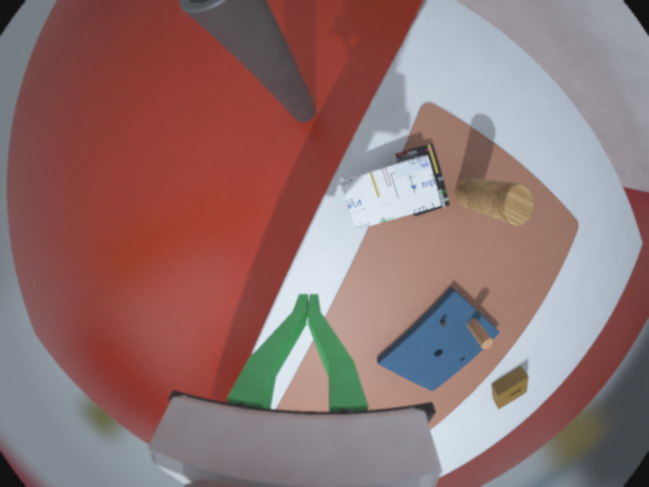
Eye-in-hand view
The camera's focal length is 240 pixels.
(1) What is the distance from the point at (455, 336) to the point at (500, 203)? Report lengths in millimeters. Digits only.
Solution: 173
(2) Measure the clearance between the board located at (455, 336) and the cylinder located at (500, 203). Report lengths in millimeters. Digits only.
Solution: 84
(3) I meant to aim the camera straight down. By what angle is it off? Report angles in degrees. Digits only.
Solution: 17
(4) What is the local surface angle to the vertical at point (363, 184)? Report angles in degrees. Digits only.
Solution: 82
